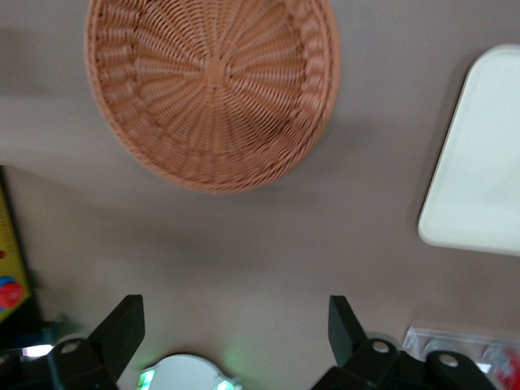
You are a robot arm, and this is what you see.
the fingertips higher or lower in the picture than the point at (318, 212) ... lower
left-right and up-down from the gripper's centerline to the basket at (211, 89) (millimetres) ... left 52 and up 151
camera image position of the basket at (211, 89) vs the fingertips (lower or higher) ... higher
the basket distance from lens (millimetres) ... 408
